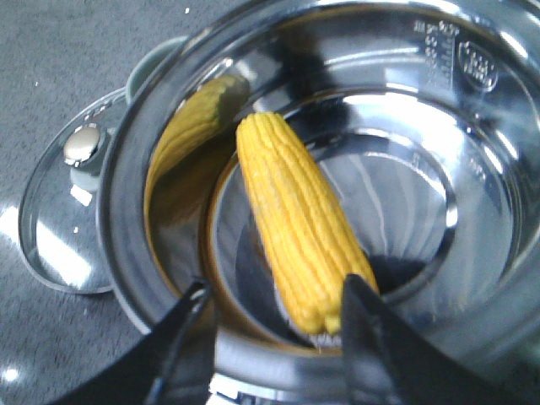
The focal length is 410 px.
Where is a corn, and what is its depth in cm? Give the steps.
Location: (312, 249)
Endpoints: (261, 239), (338, 201)
Size in pixels = √((338 - 261)² + (239 - 201)²) = 86 px
True size ≈ 4.3 cm
Depth = focal length × true size / size in pixels = 410 × 4.3 / 86 = 20.5 cm
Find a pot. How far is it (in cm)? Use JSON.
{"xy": [409, 97], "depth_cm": 26.4}
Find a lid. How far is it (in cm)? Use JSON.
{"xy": [56, 218], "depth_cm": 39.1}
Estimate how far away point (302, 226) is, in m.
0.196
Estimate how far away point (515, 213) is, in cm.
21.9
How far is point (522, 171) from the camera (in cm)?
21.1
